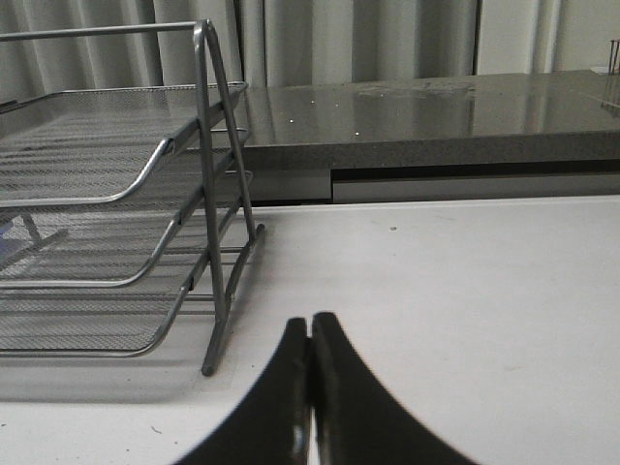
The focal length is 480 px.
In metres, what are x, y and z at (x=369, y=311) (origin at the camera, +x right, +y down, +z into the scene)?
(0.060, 0.086, 0.458)

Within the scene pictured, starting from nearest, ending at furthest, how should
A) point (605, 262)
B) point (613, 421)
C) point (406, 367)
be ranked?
point (613, 421) < point (406, 367) < point (605, 262)

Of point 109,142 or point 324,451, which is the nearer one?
point 324,451

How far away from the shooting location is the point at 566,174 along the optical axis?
66.8cm

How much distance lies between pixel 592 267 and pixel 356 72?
2.984 feet

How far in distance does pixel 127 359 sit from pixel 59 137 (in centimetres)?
27.8

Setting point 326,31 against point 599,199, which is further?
point 326,31

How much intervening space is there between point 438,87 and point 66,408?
3.221 ft

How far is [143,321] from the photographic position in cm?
44.6

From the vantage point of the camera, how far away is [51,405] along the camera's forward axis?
370mm

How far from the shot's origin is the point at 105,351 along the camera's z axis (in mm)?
356

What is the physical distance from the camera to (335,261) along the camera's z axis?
0.551 metres

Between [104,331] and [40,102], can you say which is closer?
[104,331]

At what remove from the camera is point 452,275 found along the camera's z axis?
509 millimetres

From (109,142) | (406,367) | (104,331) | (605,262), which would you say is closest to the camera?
(406,367)

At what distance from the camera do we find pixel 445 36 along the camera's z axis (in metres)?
1.227

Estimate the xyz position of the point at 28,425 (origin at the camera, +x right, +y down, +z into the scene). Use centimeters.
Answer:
(-20.4, 15.0, 35.2)

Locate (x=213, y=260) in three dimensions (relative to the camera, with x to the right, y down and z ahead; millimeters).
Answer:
(-82, 34, 419)

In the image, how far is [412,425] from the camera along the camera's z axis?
0.224 feet

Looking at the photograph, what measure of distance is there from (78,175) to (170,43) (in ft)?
3.376

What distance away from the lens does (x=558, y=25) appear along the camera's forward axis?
1150mm

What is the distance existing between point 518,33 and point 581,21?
0.471 ft

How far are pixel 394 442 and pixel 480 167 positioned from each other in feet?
2.210
